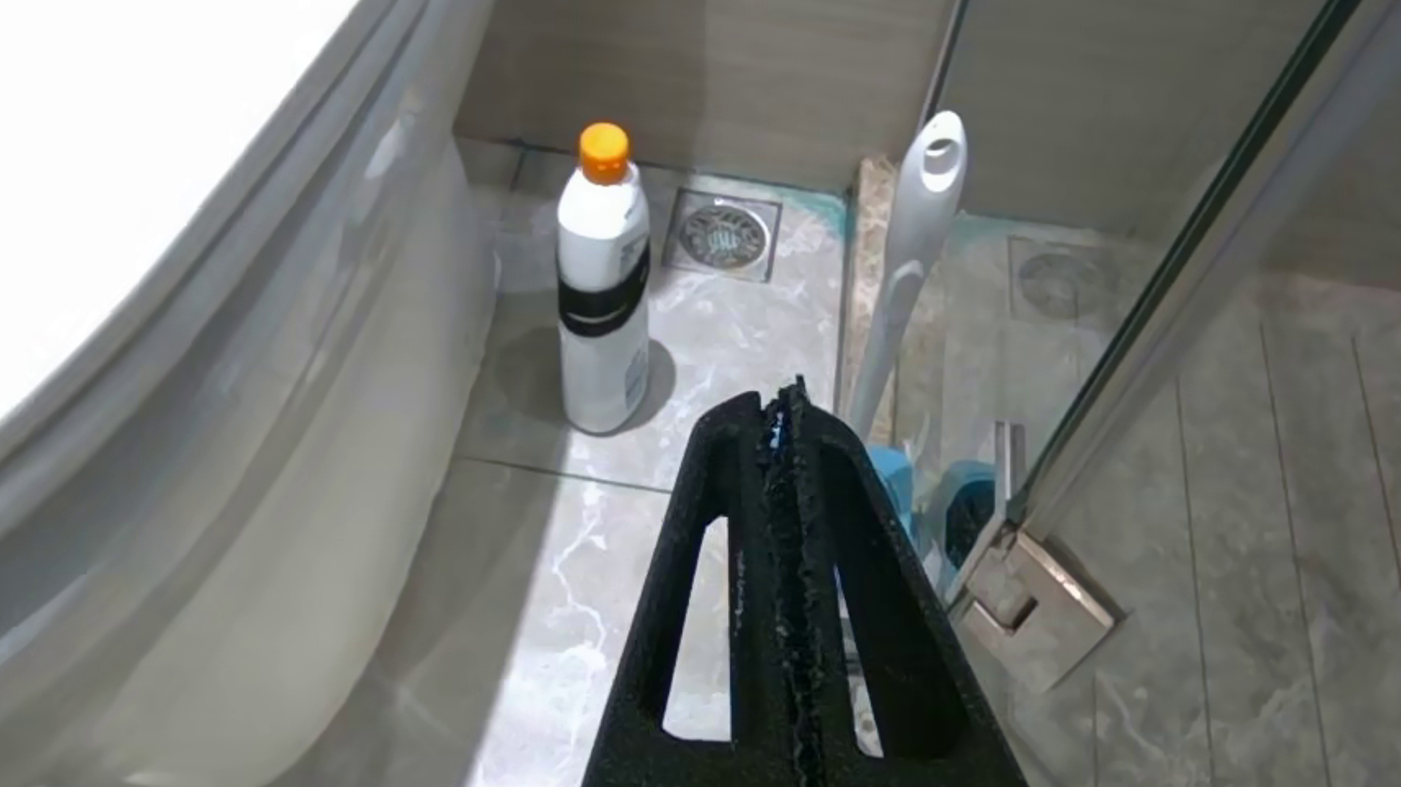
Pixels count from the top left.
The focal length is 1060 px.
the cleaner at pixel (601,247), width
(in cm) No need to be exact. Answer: 6 centimetres
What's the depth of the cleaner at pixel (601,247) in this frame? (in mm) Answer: 675 millimetres
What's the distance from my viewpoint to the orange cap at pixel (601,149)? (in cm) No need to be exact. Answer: 64 centimetres
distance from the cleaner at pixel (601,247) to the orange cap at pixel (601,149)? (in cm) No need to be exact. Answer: 6 centimetres
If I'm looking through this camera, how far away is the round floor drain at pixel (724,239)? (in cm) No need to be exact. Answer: 96 centimetres
